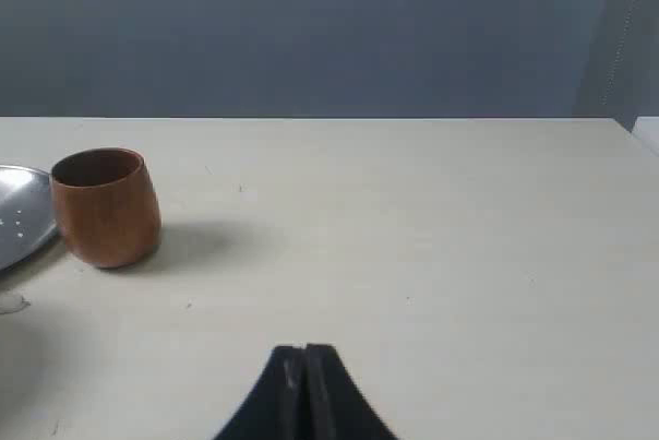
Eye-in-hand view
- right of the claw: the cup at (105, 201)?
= No.
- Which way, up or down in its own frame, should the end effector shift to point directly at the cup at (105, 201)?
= down
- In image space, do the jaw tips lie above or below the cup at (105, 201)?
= Below.
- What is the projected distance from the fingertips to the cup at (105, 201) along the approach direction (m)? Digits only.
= 0.265
